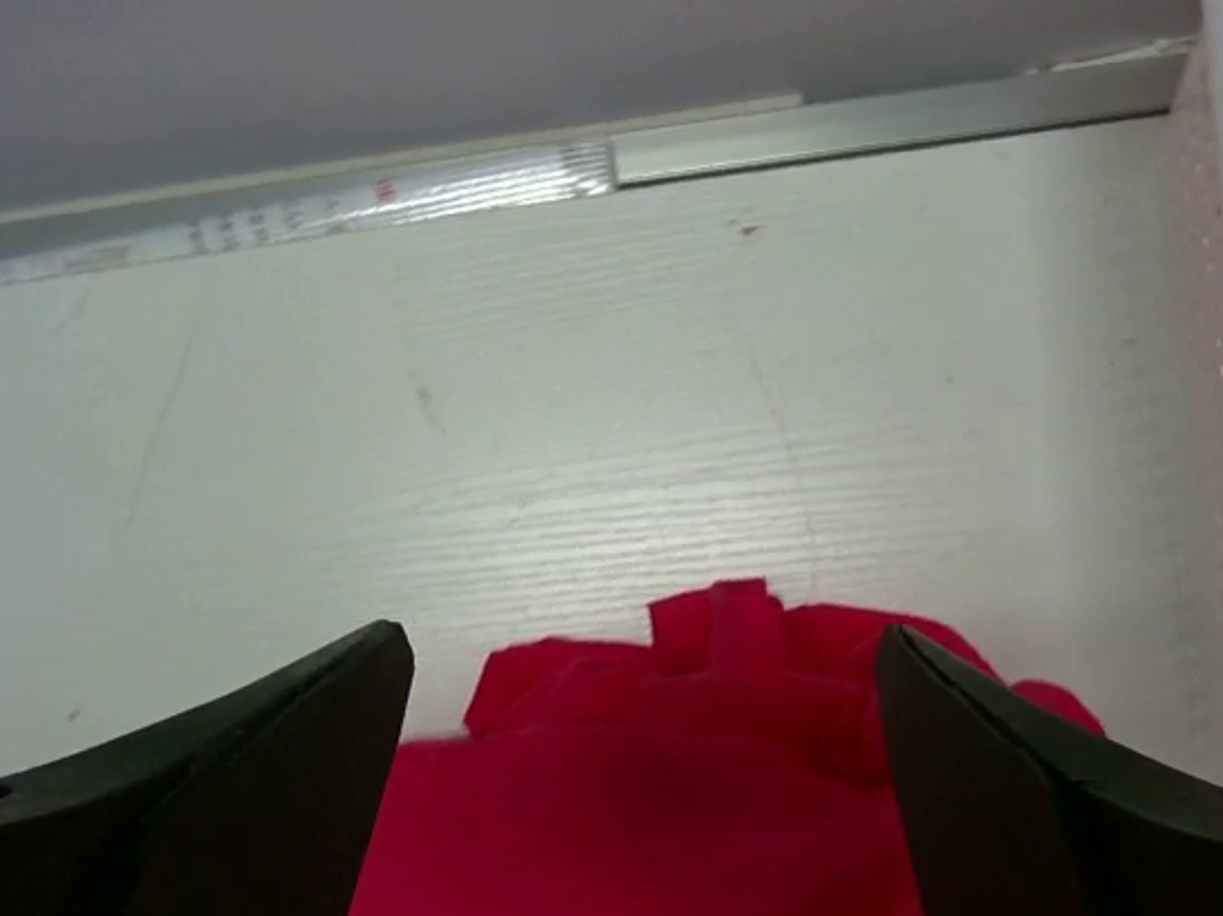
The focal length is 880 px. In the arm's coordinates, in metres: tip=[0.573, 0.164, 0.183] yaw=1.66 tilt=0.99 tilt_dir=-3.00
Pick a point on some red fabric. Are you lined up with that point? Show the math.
Red fabric: at (656, 868)
Going straight down, the gripper lands at: (695, 643)
Offset right in the picture ≈ -0.012 m
Offset up in the picture ≈ -0.073 m
Picture right, in the arm's axes = (cos(yaw), sin(yaw)) = (cos(1.66), sin(1.66)) = (-0.089, 0.996)
Picture up, in the arm's axes = (-sin(yaw), cos(yaw)) = (-0.996, -0.089)
Move = offset right × picture right + offset up × picture up = -0.012 × (-0.089, 0.996) + (-0.073) × (-0.996, -0.089) = (0.074, -0.005) m
New position = tip + move = (0.573, 0.164) + (0.074, -0.005) = (0.647, 0.159) m
Distance to move = √(0.074² + (-0.005)²) = 0.074 m
Lined up (within 0.02 m)? 0.074 ≥ 0.02, so no
